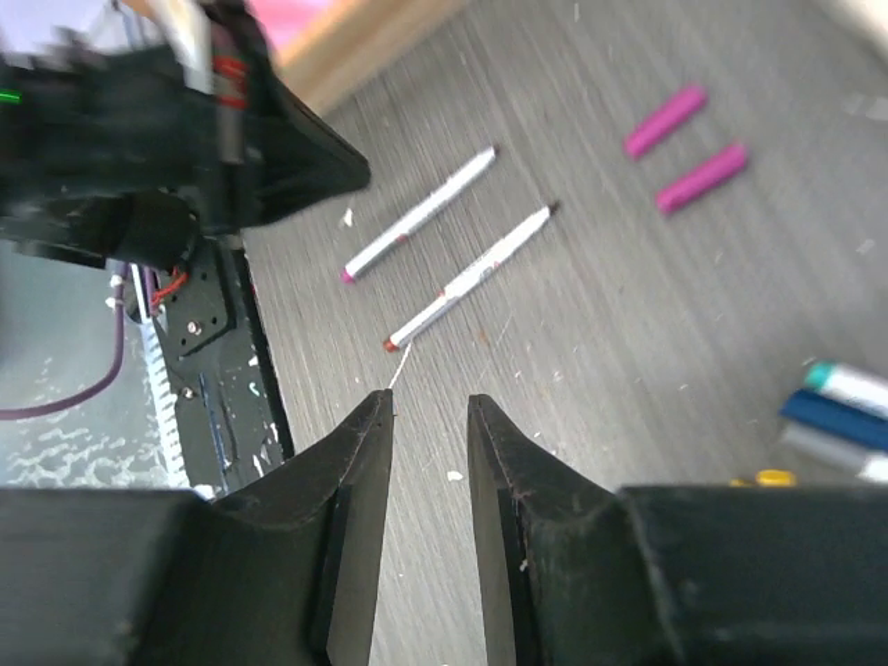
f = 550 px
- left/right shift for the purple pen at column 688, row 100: Right 126 mm.
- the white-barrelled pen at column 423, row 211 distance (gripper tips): 223 mm.
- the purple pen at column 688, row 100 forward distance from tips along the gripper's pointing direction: 178 mm.
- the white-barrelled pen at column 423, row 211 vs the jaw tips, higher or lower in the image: Higher.
